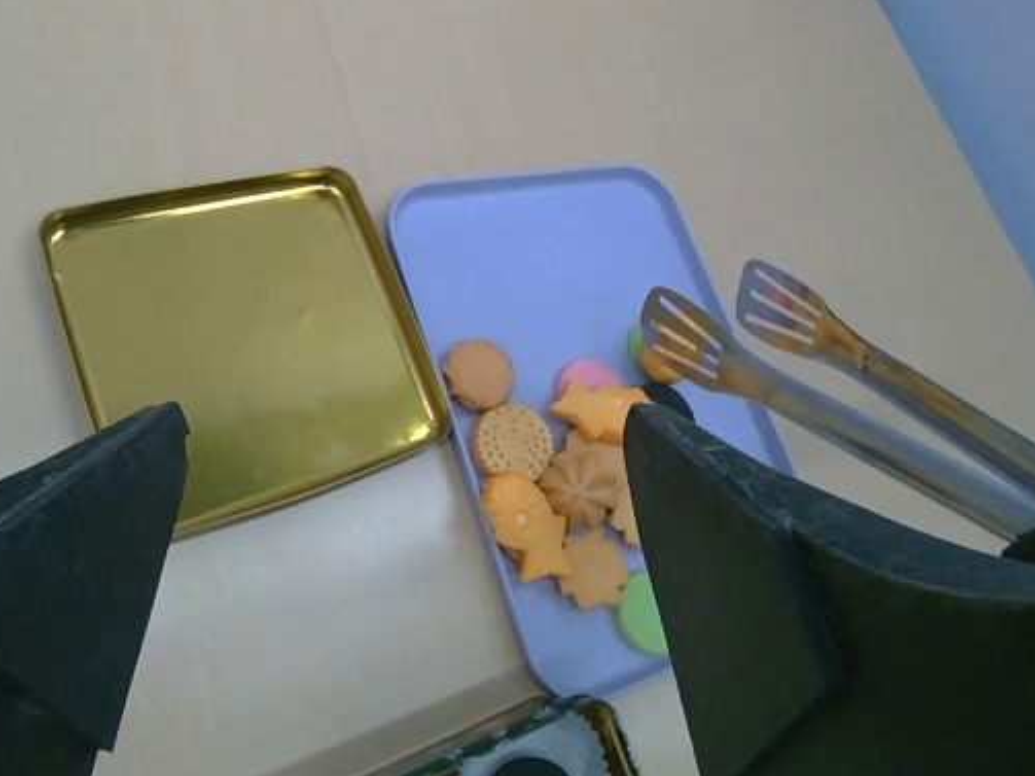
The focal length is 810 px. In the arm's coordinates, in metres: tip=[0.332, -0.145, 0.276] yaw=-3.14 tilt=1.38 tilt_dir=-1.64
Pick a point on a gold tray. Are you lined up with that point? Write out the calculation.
Gold tray: pixel (245, 303)
Spot straight below the gripper: (225, 612)
Gap right in the image ≈ -0.008 m (measured in the arm's xy plane; from this camera angle, the point appears right of the landing spot)
Gap up in the image ≈ 0.156 m
Image right, in the arm's axes = (cos(yaw), sin(yaw)) = (cos(-3.14), sin(-3.14)) = (-1.000, -0.002)
Image up, in the arm's axes = (-sin(yaw), cos(yaw)) = (0.002, -1.000)
Move = gap right × image right + gap up × image up = -0.008 × (-1.000, -0.002) + 0.156 × (0.002, -1.000) = (0.008, -0.156) m
New position = tip + move = (0.332, -0.145) + (0.008, -0.156) = (0.340, -0.301) m
Distance to move = √(0.008² + (-0.156)²) = 0.156 m
Lined up (within 0.02 m)? 0.156 ≥ 0.02, so no
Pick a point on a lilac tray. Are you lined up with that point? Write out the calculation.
Lilac tray: pixel (542, 266)
Spot straight below the gripper: (225, 612)
Gap right in the image ≈ 0.171 m
Gap up in the image ≈ 0.216 m
Image right, in the arm's axes = (cos(yaw), sin(yaw)) = (cos(-3.14), sin(-3.14)) = (-1.000, -0.002)
Image up, in the arm's axes = (-sin(yaw), cos(yaw)) = (0.002, -1.000)
Move = gap right × image right + gap up × image up = 0.171 × (-1.000, -0.002) + 0.216 × (0.002, -1.000) = (-0.171, -0.216) m
New position = tip + move = (0.332, -0.145) + (-0.171, -0.216) = (0.161, -0.361) m
Distance to move = √((-0.171)² + (-0.216)²) = 0.275 m
Lined up (within 0.02 m)? 0.275 ≥ 0.02, so no
